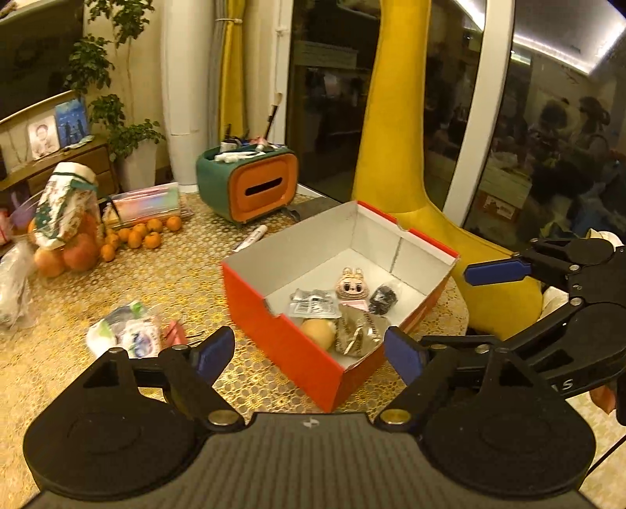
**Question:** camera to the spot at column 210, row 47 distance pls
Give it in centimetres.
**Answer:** 123.7

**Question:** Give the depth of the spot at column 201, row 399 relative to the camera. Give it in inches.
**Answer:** 2.5

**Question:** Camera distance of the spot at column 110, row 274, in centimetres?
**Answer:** 47.0

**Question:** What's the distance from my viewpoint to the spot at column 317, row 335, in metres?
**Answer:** 0.357

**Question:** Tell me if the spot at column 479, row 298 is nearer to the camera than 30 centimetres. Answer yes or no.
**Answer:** no

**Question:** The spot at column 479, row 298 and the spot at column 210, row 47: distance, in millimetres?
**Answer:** 1720

